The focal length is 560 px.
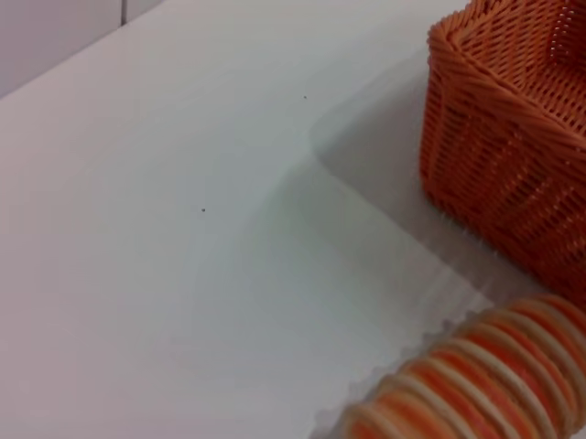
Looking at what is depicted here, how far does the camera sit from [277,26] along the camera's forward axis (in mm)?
412

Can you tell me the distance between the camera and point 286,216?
0.304m

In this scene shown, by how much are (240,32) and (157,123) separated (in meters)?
0.115

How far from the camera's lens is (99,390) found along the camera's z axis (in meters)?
0.224

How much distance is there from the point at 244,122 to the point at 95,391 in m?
0.182

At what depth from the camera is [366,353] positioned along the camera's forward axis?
0.869 ft

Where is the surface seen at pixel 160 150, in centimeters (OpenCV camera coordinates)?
(-7.0, -4.0, 31.1)

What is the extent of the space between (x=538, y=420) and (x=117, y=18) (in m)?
0.325

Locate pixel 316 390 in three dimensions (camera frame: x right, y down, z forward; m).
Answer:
(0.013, 0.074, 0.247)

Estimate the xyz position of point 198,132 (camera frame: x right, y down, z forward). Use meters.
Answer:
(-0.052, -0.053, 0.327)

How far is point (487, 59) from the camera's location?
349 mm

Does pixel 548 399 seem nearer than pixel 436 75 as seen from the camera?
Yes

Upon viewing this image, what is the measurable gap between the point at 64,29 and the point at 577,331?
309 mm

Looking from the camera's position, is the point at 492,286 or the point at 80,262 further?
the point at 492,286

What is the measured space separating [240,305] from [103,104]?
0.483ft

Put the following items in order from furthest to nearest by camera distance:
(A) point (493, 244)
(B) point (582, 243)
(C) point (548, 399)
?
(A) point (493, 244)
(B) point (582, 243)
(C) point (548, 399)

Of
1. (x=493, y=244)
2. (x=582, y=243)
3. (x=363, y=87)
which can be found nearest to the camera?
(x=582, y=243)

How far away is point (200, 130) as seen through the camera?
1.076 feet

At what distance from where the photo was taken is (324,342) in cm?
26.3

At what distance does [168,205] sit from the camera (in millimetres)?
289

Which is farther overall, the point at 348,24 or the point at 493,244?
the point at 348,24

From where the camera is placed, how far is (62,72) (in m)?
0.329

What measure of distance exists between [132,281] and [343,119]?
0.181m
